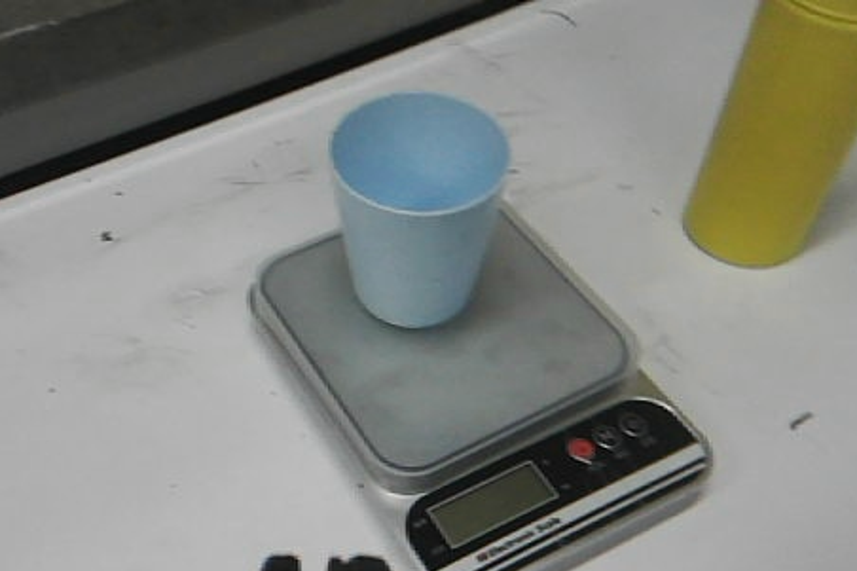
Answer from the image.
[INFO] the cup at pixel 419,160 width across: 6.3 centimeters
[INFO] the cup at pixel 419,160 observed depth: 41.7 centimeters
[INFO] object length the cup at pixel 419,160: 10.0 centimeters
